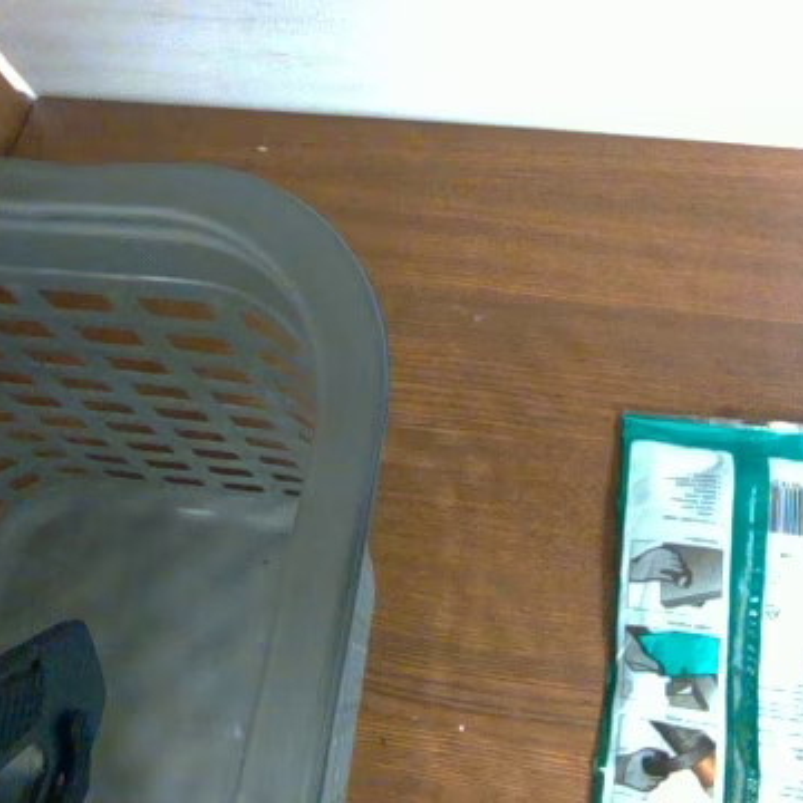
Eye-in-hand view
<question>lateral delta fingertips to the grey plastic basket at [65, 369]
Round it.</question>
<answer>left by 16 centimetres</answer>
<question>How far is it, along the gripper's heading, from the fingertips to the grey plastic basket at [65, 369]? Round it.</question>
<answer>approximately 19 centimetres</answer>
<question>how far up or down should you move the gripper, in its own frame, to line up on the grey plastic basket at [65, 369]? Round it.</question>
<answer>down by 4 centimetres</answer>
